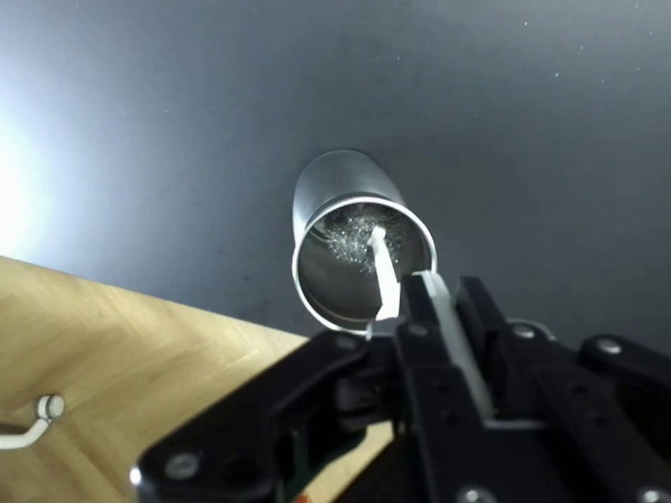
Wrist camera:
depth to point (504, 92) (millimetres): 488
farther from camera (point (462, 314) vs point (521, 200)): point (521, 200)
estimated 3D distance, point (462, 314) to point (504, 92) (millimetres): 392
depth reading for point (129, 149) (millimetres): 506
